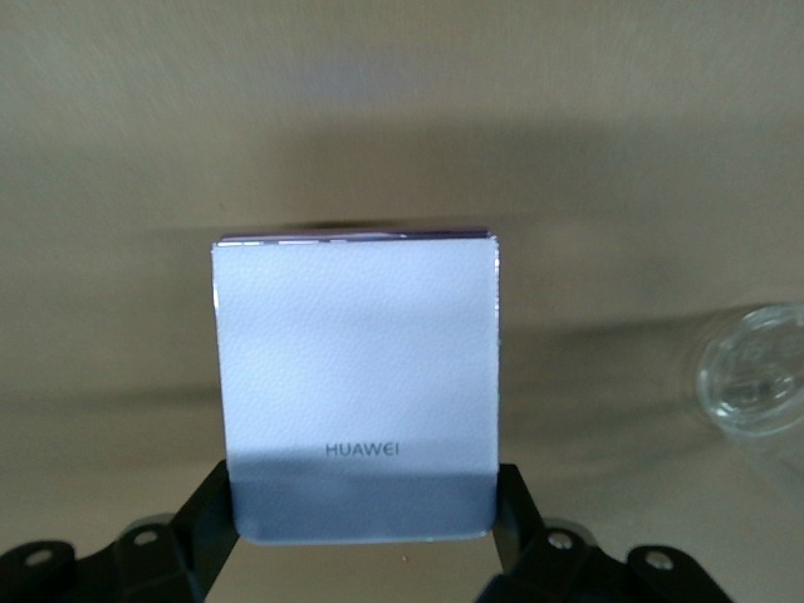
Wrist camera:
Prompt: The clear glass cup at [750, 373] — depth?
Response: 0.205 m

